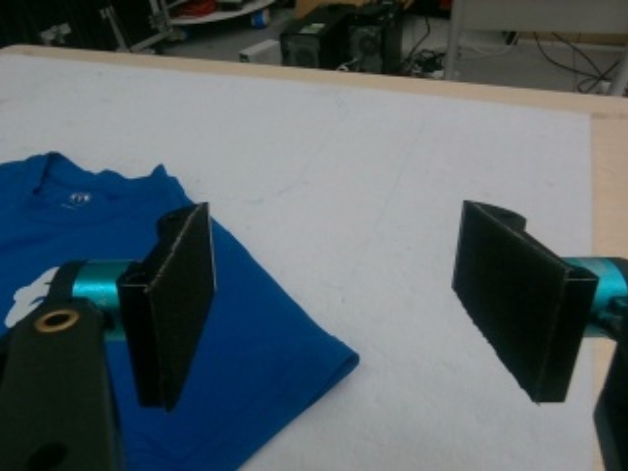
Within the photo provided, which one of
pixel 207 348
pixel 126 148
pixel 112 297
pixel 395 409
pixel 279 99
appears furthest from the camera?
pixel 279 99

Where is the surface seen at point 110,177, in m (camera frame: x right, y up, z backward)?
(-0.164, 0.047, -0.335)

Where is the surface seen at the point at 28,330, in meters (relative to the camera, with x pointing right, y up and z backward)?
(-0.044, -0.015, -0.063)

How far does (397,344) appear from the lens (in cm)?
21.6

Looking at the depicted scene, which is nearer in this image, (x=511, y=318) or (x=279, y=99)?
(x=511, y=318)

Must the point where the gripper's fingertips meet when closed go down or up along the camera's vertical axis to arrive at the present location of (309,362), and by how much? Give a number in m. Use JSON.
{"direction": "down", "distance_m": 0.053}

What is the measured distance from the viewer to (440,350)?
0.212 m

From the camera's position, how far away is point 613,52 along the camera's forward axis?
1.988m

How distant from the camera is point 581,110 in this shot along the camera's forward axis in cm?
36.7

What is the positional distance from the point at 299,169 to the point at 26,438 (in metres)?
0.299

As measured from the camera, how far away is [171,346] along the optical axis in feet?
0.255

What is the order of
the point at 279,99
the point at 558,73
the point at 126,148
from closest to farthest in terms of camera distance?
the point at 126,148 < the point at 279,99 < the point at 558,73

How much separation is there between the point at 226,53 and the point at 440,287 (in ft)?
7.772

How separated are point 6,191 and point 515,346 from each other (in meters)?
0.391

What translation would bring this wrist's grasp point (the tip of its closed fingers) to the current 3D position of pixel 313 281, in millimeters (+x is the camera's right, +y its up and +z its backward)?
(-4, -20, -137)

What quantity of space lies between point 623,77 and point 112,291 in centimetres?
187.9

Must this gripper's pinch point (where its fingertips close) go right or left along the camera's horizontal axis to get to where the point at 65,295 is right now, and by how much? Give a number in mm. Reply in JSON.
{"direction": "left", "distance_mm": 48}

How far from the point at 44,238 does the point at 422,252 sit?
258 mm

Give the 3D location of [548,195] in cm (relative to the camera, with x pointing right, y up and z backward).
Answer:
(15.5, 2.7, -29.0)

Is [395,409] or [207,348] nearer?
[395,409]

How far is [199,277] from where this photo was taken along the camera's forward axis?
9.6cm

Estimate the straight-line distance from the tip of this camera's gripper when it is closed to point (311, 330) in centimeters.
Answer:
11.3

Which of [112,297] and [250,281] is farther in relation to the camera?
[250,281]

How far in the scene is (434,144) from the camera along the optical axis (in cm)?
34.6

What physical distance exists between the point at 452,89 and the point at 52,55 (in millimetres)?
569

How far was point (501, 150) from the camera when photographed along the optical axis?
0.333m

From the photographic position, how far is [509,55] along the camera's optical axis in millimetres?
2071
